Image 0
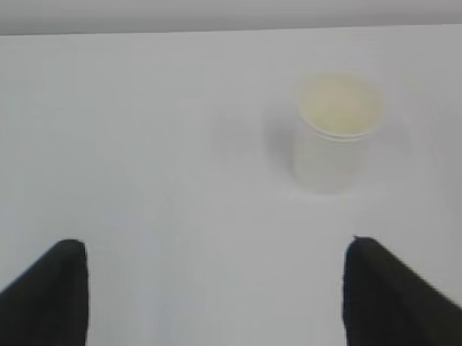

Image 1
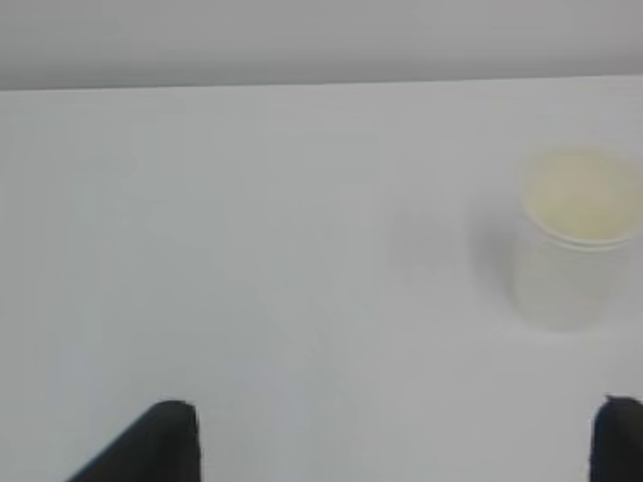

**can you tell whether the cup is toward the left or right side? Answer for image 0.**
right

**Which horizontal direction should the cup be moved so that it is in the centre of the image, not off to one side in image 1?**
left

